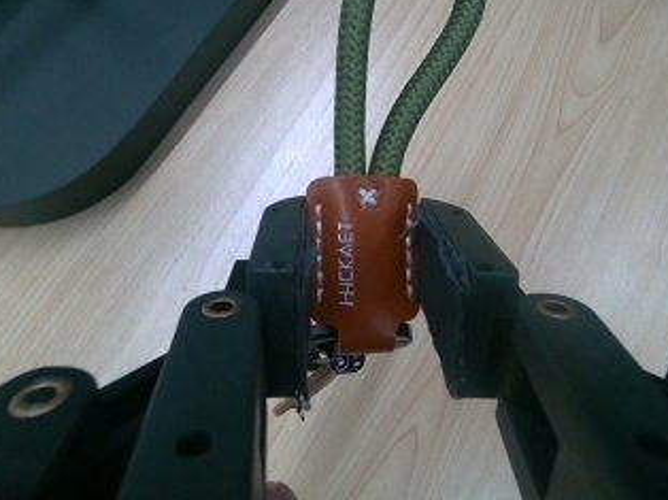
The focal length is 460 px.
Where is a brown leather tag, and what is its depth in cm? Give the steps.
Pixel: (360, 207)
Edges: (361, 177), (364, 351)
Size in the image = √((364 - 361)² + (351 - 177)²) = 174 px
Real size ≈ 3.5 cm
Distance from the camera = focal length × real size / size in the image = 460 × 3.5 / 174 = 9.3 cm
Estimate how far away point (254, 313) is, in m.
0.073
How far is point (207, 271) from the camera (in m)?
0.232
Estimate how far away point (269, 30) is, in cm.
26.6
